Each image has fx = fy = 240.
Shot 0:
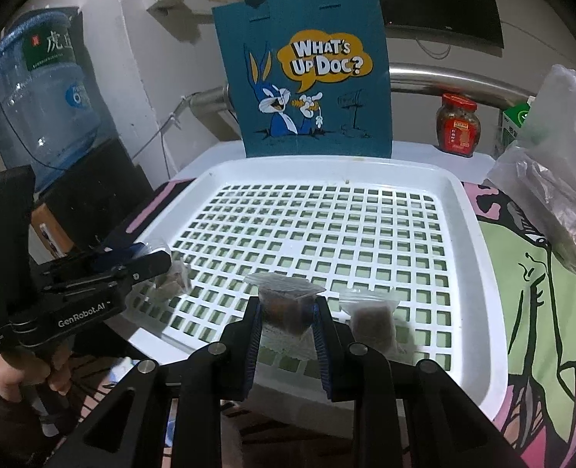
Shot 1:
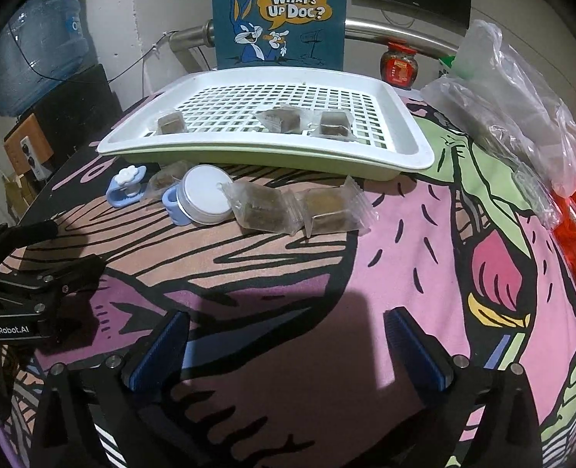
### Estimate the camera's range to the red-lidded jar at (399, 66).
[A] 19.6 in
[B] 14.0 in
B

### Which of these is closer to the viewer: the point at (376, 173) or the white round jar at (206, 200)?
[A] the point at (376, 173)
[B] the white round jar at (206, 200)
B

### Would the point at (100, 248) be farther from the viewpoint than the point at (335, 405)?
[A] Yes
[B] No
A

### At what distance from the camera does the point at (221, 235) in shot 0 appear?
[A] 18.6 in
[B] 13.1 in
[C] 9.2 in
C

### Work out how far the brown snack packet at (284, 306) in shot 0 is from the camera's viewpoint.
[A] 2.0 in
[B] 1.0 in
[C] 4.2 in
C

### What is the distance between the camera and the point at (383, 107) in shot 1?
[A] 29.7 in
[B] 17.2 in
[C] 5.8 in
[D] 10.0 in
D

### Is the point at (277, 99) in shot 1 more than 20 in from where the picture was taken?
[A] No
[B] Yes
A

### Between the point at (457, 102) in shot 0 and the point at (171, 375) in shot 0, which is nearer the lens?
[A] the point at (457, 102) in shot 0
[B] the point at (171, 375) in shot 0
B

